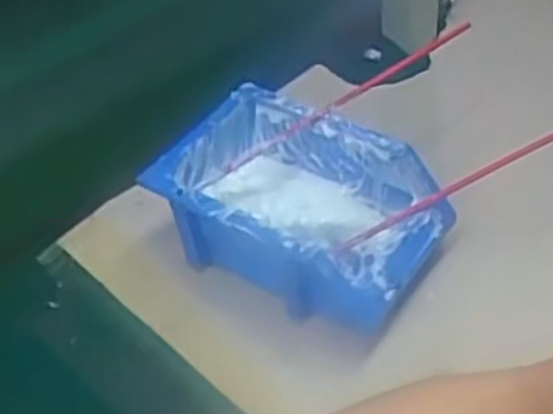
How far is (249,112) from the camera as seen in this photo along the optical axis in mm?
603

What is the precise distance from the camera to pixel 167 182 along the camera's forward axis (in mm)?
550

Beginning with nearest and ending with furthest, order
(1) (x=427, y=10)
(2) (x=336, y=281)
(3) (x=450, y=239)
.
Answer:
(2) (x=336, y=281)
(3) (x=450, y=239)
(1) (x=427, y=10)

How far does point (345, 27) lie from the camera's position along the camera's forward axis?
103.4 cm

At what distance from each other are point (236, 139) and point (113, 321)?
0.155 metres

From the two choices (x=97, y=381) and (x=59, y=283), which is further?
(x=59, y=283)

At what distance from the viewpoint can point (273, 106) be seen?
59.8cm

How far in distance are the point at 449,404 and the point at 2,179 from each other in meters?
0.519

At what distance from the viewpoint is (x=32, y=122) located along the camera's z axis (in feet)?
2.676

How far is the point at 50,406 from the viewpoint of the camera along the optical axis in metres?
0.522

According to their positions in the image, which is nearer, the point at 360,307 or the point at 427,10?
the point at 360,307

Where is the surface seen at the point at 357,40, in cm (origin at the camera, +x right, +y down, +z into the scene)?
(10.5, -21.2, 104.7)

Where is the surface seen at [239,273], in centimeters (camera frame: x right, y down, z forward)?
(-2.6, 4.7, 57.0)

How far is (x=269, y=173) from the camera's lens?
2.017 ft

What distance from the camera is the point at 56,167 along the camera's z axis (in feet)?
2.761

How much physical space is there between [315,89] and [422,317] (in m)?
0.262

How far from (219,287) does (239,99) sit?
0.138 metres

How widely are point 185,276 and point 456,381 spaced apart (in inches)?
9.31

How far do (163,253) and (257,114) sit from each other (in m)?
0.123

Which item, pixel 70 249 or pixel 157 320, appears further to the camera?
pixel 70 249

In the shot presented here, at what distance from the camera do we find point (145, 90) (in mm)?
917

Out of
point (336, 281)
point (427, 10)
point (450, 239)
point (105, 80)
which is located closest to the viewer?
point (336, 281)

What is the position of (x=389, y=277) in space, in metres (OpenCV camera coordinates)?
(0.074, 0.046, 0.526)
